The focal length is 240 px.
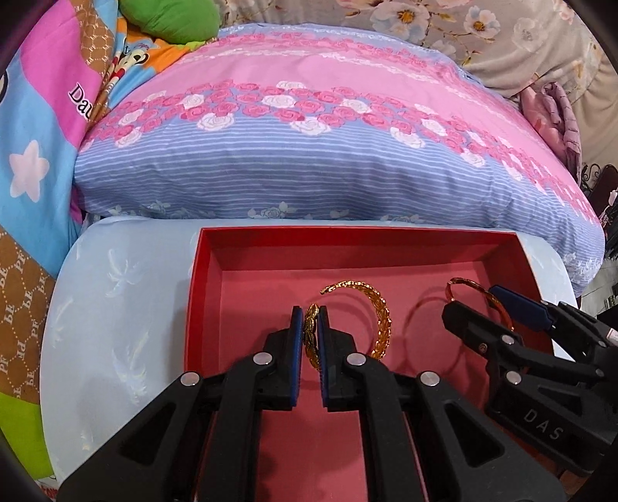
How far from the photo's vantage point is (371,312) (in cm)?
15.3

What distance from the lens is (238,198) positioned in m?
0.216

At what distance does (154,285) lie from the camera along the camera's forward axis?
5.86 inches

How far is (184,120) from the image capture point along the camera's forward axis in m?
0.193

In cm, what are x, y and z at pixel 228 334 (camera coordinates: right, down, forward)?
(-5.1, 5.2, 13.7)

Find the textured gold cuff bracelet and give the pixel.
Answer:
[381, 321]

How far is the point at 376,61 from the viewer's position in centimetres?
39.2

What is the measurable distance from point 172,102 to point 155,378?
293 millimetres

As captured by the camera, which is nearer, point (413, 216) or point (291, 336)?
point (291, 336)

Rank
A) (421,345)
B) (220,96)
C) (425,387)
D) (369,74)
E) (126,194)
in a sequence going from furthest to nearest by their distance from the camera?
(369,74) > (220,96) > (126,194) > (421,345) > (425,387)

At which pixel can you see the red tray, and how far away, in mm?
(247, 305), 148 mm

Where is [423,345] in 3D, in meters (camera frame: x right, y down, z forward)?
(0.081, 0.066, 0.144)

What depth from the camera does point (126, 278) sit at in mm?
148

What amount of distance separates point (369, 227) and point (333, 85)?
253 mm

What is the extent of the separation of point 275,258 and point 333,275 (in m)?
0.042

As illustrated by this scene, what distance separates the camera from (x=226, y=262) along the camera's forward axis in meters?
0.148

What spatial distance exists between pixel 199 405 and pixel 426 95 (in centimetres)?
47.4

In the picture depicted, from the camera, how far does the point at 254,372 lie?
0.215ft

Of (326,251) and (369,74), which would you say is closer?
(326,251)
